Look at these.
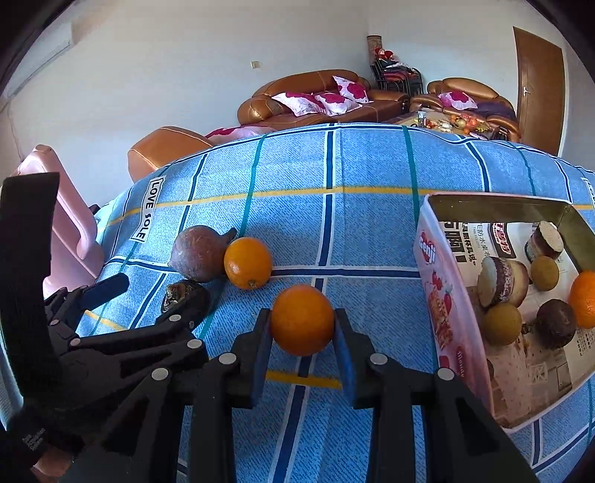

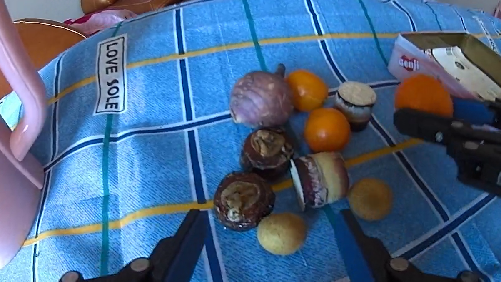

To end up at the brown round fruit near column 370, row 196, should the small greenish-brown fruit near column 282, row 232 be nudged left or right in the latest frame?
right
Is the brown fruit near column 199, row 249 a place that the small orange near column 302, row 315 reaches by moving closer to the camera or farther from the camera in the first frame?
farther
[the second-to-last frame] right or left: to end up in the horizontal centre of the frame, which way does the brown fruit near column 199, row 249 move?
right
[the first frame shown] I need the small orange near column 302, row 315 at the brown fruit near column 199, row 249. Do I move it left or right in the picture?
left
